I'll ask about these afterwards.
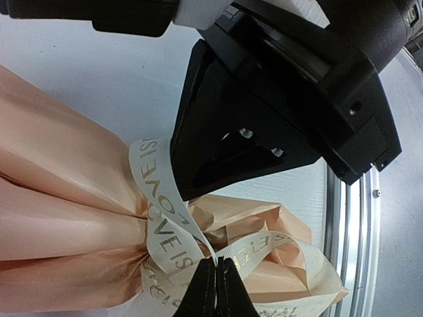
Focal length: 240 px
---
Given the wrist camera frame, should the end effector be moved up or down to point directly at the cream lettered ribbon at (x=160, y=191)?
Up
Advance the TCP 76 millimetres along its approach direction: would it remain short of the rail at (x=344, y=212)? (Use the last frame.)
Yes
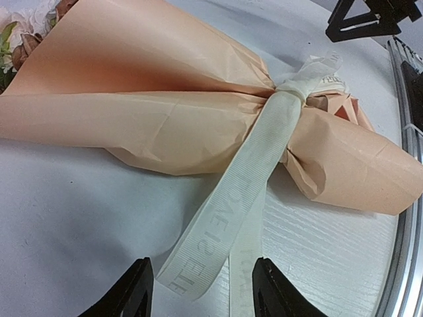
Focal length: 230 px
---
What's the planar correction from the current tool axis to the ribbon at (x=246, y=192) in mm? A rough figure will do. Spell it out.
Twenty-two millimetres right, then fifteen millimetres up
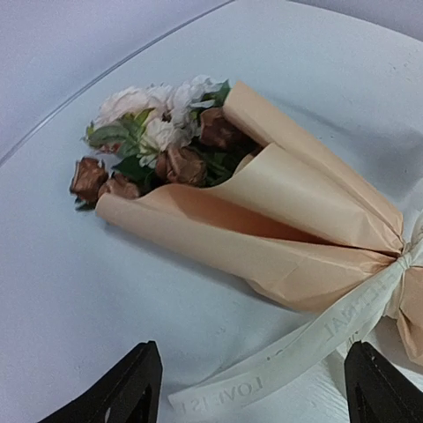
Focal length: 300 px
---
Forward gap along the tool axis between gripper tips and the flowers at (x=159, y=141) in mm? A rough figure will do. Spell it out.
Two hundred five millimetres
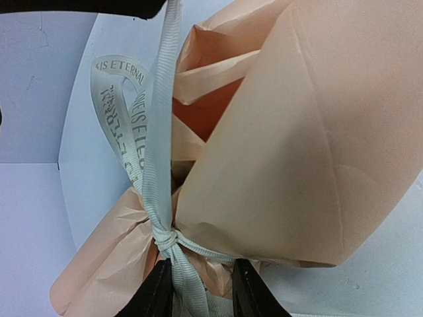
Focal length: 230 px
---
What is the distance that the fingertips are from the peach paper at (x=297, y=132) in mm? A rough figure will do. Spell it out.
Seventy-one millimetres
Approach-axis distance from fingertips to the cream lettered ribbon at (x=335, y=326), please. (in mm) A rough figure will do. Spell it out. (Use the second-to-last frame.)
Sixty millimetres
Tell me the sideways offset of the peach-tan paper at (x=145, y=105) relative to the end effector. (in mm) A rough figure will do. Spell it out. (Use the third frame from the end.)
Thirty-two millimetres left
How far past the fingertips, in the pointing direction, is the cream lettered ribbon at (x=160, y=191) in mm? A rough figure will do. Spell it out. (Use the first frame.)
Twenty-eight millimetres
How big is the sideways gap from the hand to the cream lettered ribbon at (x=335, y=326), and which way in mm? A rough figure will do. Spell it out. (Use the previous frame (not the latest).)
Forty-eight millimetres right
